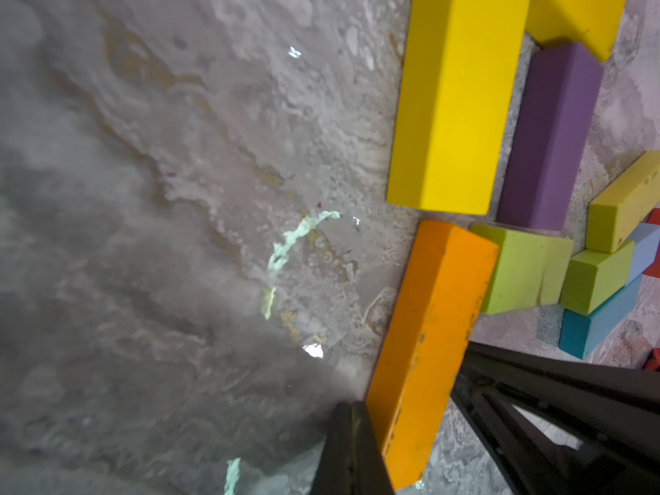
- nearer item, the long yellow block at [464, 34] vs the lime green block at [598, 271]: long yellow block
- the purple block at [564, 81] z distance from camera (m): 0.10
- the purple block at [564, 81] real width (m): 0.03
